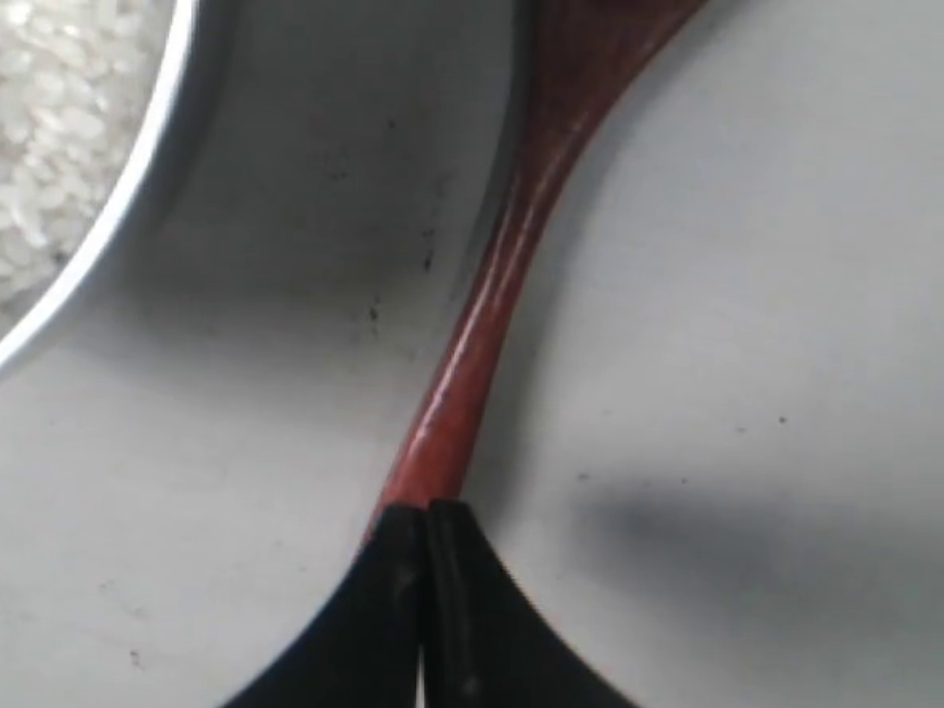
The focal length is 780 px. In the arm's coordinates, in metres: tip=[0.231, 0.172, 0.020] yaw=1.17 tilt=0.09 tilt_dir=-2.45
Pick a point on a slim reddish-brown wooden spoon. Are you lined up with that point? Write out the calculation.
Slim reddish-brown wooden spoon: pixel (504, 255)
Going straight down, the gripper lands at: (440, 471)
Offset right in the picture ~ 0.010 m
Offset up in the picture ~ 0.041 m
Picture right, in the arm's axes = (cos(yaw), sin(yaw)) = (cos(1.17), sin(1.17)) = (0.390, 0.921)
Picture up, in the arm's axes = (-sin(yaw), cos(yaw)) = (-0.921, 0.390)
Move = offset right * picture right + offset up * picture up = 0.010 * (0.390, 0.921) + 0.041 * (-0.921, 0.390) = (-0.034, 0.025) m
Target = tip + move = (0.231, 0.172) + (-0.034, 0.025) = (0.197, 0.197) m
Distance to move = sqrt((-0.034)**2 + 0.025**2) = 0.042 m
Lined up (within 0.02 m)? 0.042 >= 0.02, so no
